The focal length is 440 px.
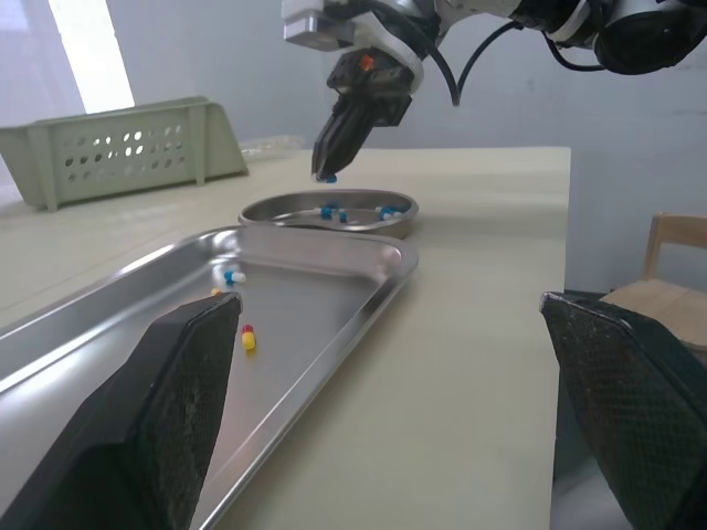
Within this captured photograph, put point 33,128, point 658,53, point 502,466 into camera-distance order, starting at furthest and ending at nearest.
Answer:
point 33,128 → point 658,53 → point 502,466

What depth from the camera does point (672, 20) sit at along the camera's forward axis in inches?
12.36

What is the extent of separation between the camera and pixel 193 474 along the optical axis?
72 mm

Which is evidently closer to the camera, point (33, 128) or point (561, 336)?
point (561, 336)

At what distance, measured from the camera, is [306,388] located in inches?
7.55

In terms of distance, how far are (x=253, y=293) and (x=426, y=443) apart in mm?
185

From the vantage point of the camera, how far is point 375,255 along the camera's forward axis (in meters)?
0.32

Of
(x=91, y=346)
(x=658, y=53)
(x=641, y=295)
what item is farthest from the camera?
(x=641, y=295)

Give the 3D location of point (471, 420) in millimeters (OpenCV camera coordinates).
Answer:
(48, 68, 191)

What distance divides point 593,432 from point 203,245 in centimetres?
35.2

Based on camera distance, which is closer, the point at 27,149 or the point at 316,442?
the point at 316,442

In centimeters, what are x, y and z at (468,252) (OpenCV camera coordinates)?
(8.6, -1.2, 34.9)

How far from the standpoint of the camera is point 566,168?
555 mm

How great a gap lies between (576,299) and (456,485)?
10.3 cm

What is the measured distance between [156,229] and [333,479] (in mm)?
399

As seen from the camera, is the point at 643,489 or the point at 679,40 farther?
the point at 679,40

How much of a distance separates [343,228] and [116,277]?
178 millimetres

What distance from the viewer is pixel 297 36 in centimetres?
30.7

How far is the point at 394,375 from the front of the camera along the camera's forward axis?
22.1 cm

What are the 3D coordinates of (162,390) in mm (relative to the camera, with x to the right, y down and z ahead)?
(-29, 18, 62)

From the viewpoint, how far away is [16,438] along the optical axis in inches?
8.04

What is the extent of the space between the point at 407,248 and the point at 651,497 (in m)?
0.25

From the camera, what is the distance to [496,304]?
27.4 cm
